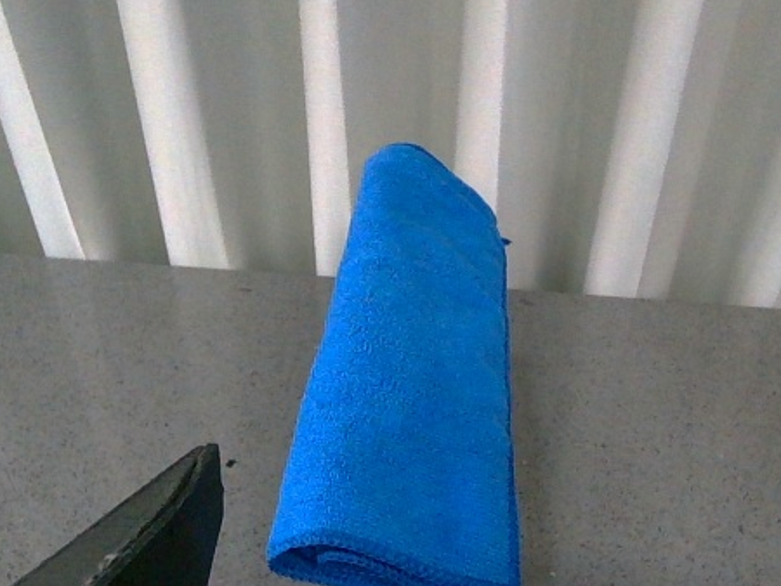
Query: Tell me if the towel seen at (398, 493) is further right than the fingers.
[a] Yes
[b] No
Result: b
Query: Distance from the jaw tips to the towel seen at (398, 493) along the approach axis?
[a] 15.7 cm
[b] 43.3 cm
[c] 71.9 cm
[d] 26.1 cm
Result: a
